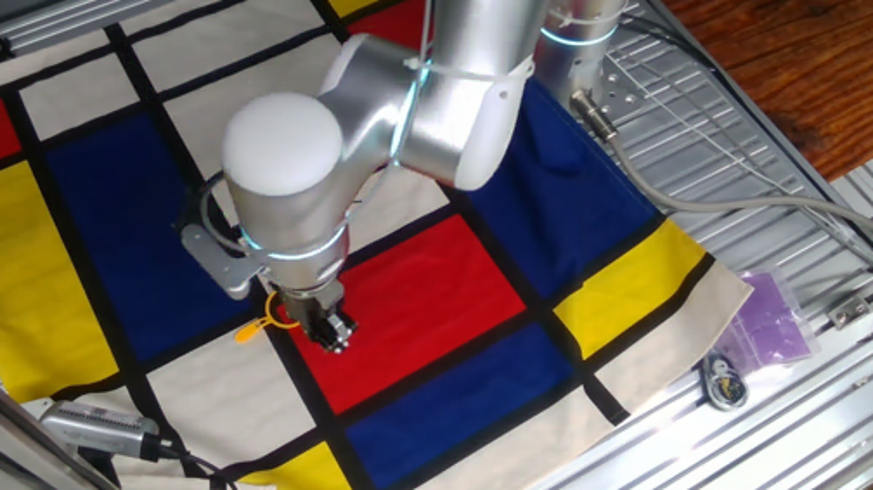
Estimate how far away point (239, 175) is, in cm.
59.5
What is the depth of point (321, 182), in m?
0.62
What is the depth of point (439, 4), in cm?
63.2
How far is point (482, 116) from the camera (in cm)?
64.7
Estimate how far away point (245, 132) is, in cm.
58.2
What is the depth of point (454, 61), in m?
0.64
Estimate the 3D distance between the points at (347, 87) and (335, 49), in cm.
5.2
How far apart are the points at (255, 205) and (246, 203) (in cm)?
0.9
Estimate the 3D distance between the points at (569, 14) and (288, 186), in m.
0.60
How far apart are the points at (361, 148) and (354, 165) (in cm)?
1.6
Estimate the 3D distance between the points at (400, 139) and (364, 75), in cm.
6.2
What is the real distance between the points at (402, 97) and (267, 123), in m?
0.13
